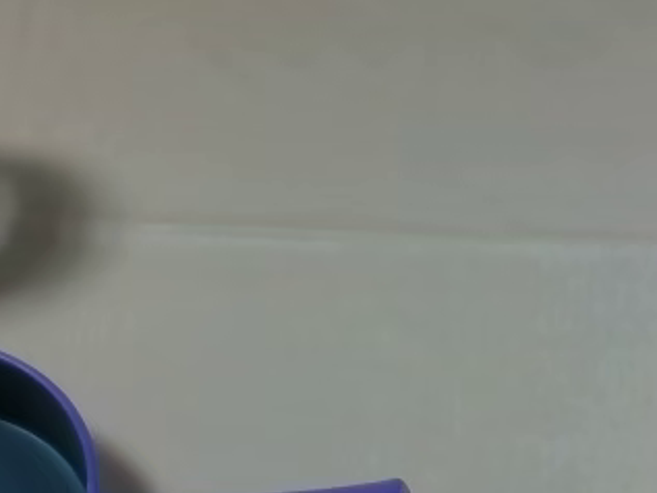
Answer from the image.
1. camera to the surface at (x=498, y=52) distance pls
614 millimetres
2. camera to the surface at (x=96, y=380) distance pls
476 millimetres
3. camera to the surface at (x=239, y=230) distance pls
531 millimetres
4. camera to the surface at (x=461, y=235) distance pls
528 millimetres
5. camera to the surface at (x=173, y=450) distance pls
453 millimetres
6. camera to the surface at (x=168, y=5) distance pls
642 millimetres
